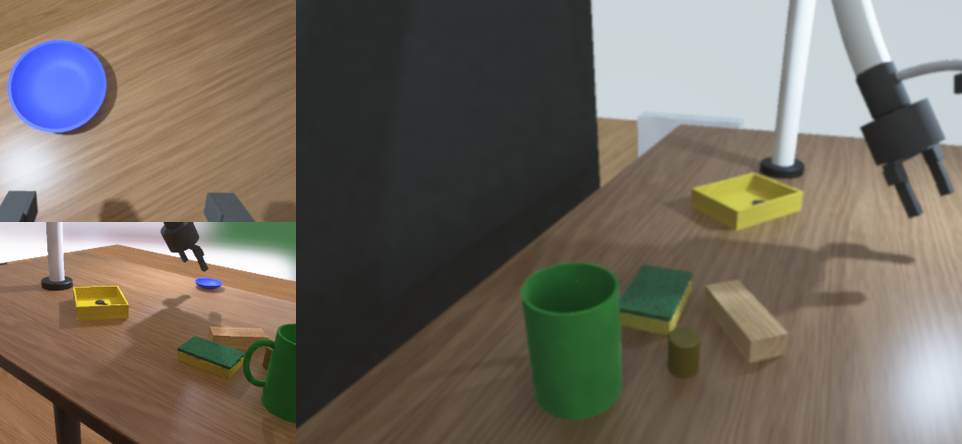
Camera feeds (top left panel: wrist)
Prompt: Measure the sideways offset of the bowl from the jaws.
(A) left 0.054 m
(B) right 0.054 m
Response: A

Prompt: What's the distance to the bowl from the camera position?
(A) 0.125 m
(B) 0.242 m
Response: B

